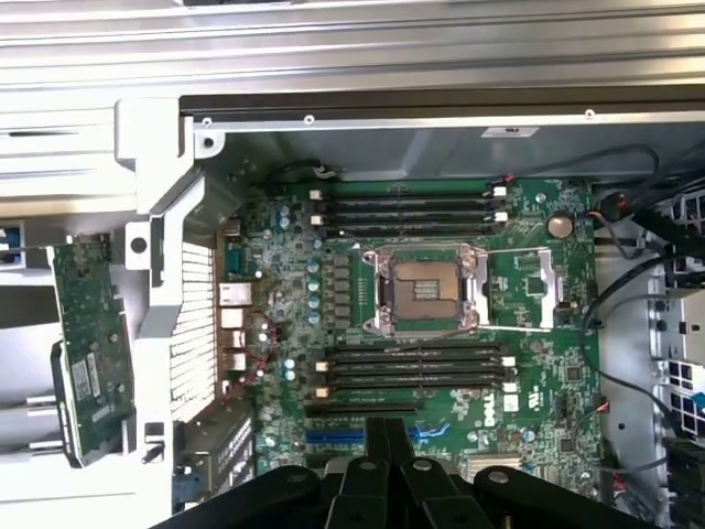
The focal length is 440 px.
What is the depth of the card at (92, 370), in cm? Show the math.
True span ~ 15.7 cm
Opposite edges: (77, 241), (102, 455)
Span in pixels = sqrt((102 - 77)**2 + (455 - 241)**2) = 215 px
Depth = focal length * true span / span in pixels = 440 * 15.7 / 215 = 32.1 cm
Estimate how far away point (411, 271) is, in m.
0.358
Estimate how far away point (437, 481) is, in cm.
10.2
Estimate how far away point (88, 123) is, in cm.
38.4
